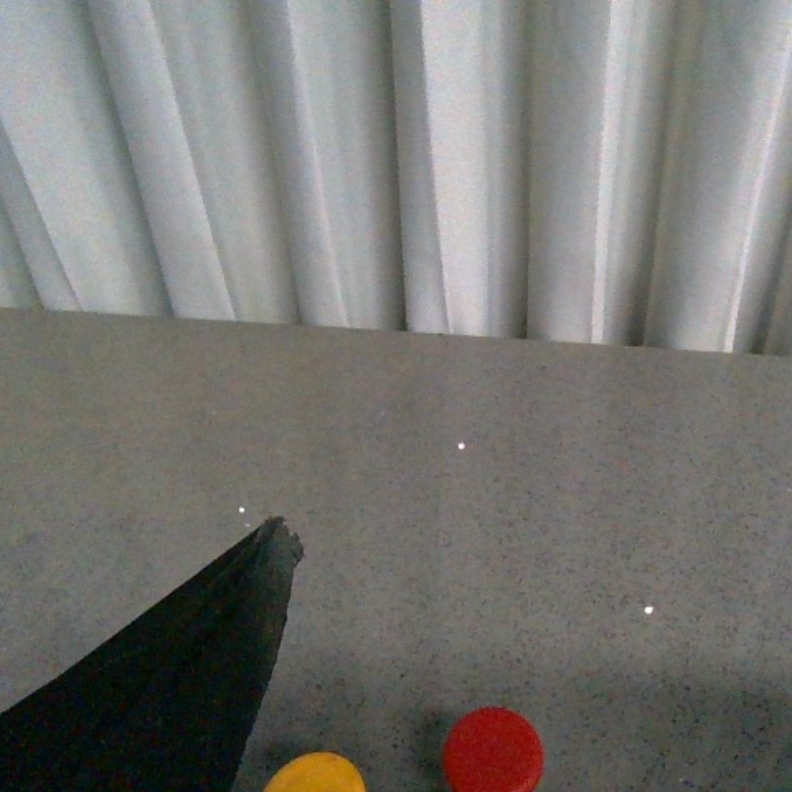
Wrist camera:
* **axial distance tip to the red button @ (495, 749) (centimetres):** 7.0
